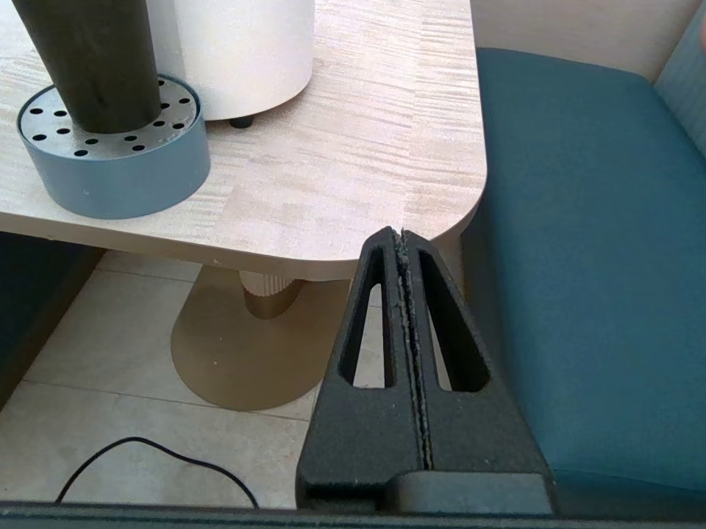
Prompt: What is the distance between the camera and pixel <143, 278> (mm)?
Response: approximately 1170 millimeters

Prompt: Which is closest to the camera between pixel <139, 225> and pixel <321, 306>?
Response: pixel <139, 225>

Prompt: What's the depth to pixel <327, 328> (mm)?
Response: approximately 1102 millimeters

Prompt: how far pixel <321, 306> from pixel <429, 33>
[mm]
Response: approximately 678 millimeters

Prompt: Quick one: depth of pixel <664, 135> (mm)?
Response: approximately 1049 millimeters

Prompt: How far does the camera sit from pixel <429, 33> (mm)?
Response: approximately 627 millimeters

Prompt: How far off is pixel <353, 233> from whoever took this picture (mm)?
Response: approximately 338 millimeters

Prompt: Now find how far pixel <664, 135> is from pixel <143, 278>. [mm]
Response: approximately 1263 millimeters

